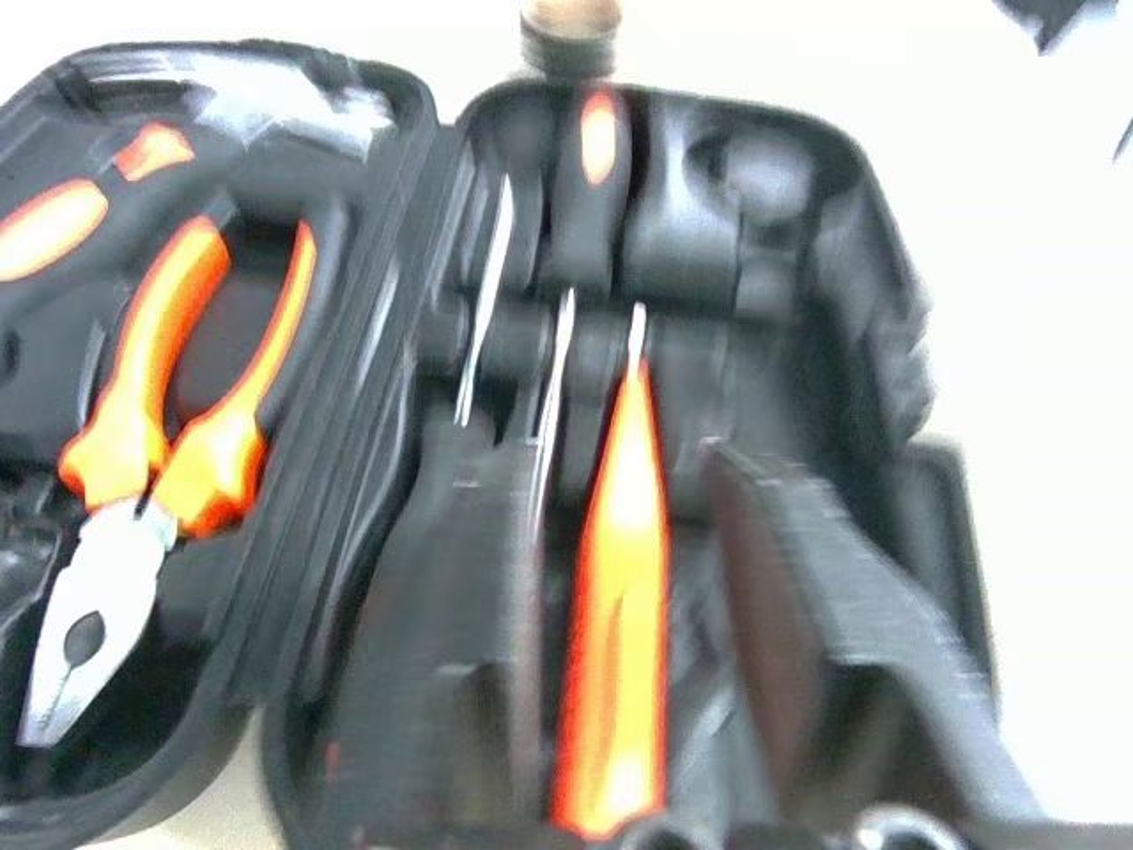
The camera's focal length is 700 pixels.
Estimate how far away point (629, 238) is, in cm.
20.1
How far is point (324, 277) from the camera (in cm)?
17.7
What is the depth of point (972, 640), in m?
0.138
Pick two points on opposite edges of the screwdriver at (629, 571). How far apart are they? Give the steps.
Physical size ≈ 1.8 cm
Endpoints: (577, 571), (666, 572)
Size in pixels = √((666 − 577)² + (572 − 571)²) = 89 px
